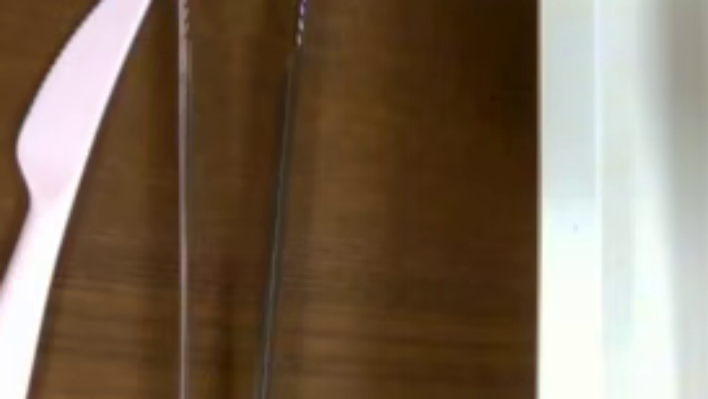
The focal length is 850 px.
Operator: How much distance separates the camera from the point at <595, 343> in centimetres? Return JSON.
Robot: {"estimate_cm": 22.3}
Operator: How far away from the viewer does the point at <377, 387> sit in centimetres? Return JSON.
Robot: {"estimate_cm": 26.1}
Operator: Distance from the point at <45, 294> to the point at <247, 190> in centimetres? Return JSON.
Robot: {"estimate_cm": 6.9}
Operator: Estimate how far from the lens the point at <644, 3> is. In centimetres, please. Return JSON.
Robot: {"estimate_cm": 30.2}
